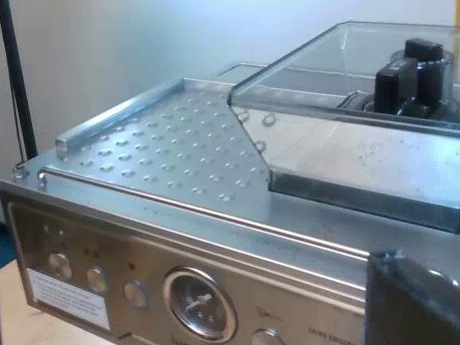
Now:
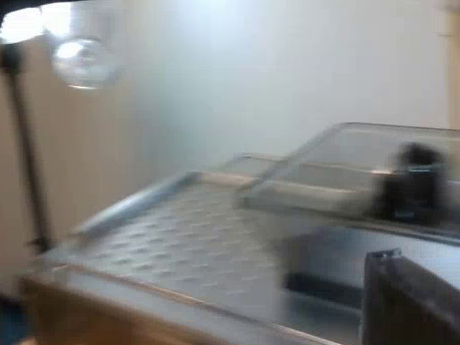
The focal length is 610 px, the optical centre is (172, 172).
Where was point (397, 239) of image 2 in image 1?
[394, 132]
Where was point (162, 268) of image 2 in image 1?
[149, 174]
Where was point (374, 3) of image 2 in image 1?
out of view
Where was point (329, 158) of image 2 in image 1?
[327, 59]
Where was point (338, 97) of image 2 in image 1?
[340, 7]
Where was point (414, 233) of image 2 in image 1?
[415, 126]
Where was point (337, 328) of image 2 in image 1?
[329, 230]
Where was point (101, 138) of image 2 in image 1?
[94, 55]
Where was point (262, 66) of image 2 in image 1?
out of view
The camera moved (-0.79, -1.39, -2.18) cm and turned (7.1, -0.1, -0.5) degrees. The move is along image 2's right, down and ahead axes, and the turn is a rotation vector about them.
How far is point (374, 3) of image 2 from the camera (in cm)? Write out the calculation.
Same point in image 1: out of view, so can't triangulate
Estimated depth ≈ 107.8 cm
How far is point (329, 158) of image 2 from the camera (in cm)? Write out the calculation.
Same point in image 1: (327, 59)
Lens distortion: small
Without the rotation = (327, 59) rotated by (-7.1, 0.1, 0.5) degrees = (326, 137)
Parallax in y = 137 - 158 = -21 px
Pixels from centre = 137 - 172 = -35 px
Depth = (focal length · move down - pixels from centre · move ahead) / parallax = (610 · (-1.39) - (-35) · (-2.18)) / (-21) = (-847.9 - 76.3) / (-21) = -924.2 / (-21) = 44.0 cm
